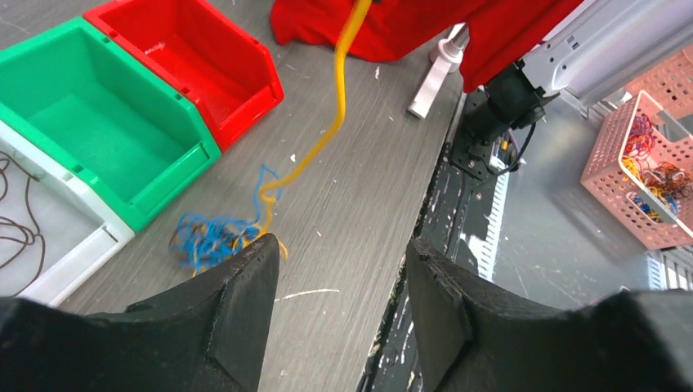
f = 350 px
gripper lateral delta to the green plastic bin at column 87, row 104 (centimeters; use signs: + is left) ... 28
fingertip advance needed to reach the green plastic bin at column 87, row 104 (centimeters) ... 25
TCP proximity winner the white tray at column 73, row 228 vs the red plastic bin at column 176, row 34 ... white tray
